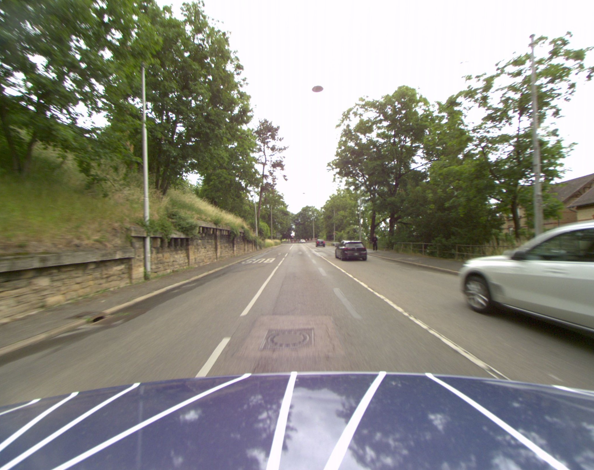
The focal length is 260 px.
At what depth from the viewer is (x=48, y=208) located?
734 centimetres

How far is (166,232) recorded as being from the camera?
1101 cm

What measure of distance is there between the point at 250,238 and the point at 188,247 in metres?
16.2

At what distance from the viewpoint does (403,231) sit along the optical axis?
26016 millimetres

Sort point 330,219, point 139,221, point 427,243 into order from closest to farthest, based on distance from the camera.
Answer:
point 139,221 < point 427,243 < point 330,219

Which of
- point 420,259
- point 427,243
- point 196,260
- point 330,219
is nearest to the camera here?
point 196,260

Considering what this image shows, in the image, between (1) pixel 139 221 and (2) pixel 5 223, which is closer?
(2) pixel 5 223

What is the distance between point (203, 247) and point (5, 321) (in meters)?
11.8

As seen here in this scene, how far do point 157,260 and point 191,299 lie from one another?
3976 mm

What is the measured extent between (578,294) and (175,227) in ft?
44.2

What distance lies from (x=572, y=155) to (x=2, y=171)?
74.7ft

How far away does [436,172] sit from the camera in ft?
54.5

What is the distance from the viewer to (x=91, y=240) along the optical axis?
25.3 ft

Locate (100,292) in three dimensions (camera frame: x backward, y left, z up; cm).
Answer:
(-768, 583, -173)

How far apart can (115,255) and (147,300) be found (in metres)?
1.88

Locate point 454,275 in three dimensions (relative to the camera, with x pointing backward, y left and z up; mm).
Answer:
(-11281, -6763, -1727)

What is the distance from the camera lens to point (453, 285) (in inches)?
377

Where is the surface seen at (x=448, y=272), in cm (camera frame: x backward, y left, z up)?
(-1240, -712, -176)

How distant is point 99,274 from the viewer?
7723 mm

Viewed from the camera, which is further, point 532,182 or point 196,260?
point 196,260

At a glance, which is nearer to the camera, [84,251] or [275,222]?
[84,251]

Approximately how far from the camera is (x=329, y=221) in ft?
231

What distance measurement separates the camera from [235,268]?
54.6 ft
